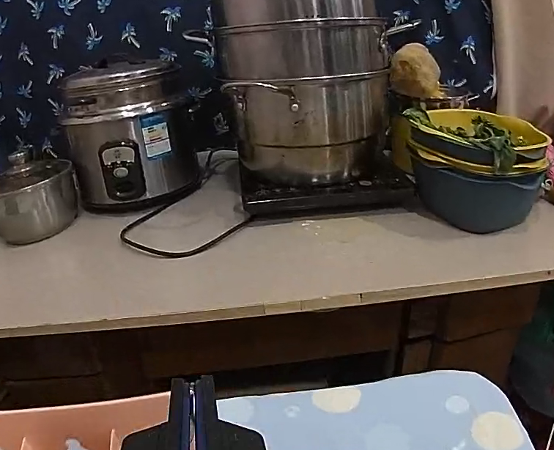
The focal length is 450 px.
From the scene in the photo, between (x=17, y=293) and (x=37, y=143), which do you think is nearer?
(x=17, y=293)

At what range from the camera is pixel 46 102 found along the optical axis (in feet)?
3.203

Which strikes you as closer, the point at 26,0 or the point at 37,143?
the point at 26,0

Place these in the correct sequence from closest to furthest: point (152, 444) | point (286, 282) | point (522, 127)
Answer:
point (152, 444)
point (286, 282)
point (522, 127)

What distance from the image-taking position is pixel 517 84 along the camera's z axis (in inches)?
35.17

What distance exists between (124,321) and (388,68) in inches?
21.67

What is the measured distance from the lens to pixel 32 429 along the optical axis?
0.238 meters

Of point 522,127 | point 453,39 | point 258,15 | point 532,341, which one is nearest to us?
point 258,15

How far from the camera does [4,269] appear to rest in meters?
0.648

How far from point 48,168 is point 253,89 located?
394 millimetres

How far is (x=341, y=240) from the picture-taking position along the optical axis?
65.6 centimetres

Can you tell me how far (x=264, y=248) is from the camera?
2.107ft

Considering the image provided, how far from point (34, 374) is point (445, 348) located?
724mm

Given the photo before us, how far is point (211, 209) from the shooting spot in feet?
2.589

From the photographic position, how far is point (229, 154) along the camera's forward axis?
1083 mm

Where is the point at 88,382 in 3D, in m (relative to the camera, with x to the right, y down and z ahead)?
(-0.323, 0.272, 0.704)

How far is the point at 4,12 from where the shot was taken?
0.844 m

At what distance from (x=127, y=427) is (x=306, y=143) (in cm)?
51.3

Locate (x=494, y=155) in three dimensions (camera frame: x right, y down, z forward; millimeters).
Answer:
(296, -99, 561)

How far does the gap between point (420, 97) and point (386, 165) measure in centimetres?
15.6

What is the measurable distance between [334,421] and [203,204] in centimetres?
50.6

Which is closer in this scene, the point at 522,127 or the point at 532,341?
the point at 522,127

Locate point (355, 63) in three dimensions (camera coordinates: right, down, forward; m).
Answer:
(0.121, -0.239, 0.638)
